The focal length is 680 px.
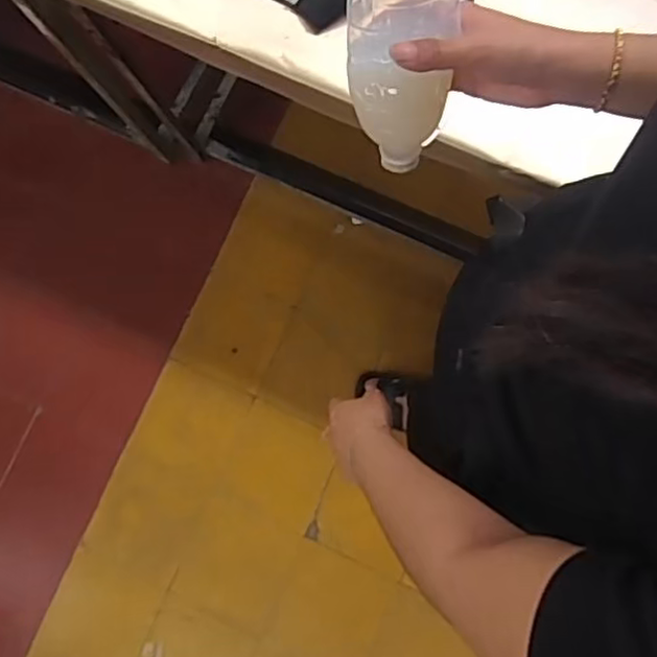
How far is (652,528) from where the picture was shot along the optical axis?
0.220 metres

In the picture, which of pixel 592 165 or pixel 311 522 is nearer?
pixel 592 165

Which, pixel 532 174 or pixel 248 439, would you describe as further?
pixel 248 439

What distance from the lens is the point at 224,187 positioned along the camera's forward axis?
4.696 feet

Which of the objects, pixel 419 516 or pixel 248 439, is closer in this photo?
pixel 419 516

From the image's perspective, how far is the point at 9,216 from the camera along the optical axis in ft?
4.769

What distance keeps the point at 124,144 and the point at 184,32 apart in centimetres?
75.7

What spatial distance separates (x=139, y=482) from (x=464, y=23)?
1173 mm

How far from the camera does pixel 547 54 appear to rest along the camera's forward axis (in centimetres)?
41.9

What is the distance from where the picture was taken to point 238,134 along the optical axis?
1.400 metres

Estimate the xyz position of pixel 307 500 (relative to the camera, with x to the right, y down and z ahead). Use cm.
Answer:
(-4.2, 32.2, 140.4)

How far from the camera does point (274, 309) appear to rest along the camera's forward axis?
1.399m

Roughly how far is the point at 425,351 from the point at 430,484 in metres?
0.931

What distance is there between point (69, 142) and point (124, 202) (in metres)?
0.169

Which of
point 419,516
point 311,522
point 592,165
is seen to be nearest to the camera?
point 419,516

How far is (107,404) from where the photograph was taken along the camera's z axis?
4.962ft

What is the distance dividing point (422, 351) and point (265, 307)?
329 millimetres

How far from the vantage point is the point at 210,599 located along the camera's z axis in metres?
1.388

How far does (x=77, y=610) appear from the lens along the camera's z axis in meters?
1.389

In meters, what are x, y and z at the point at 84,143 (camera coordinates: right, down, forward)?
(-0.523, -0.405, 1.420)

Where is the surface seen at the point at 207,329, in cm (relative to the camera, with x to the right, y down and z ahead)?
(-24.3, -1.1, 138.4)

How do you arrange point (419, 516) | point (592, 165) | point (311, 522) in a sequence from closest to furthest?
point (419, 516) → point (592, 165) → point (311, 522)

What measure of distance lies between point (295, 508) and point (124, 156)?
812 millimetres
